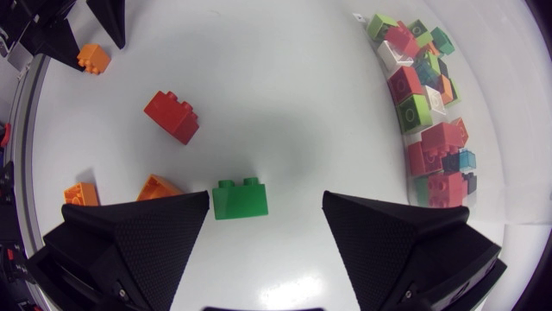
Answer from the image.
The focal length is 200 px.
Test: the green brick at pixel (238, 199) width greater than 4 centimeters?
no
Report the longest visible dimension of the green brick at pixel (238, 199). Roughly is fine.
3 centimeters
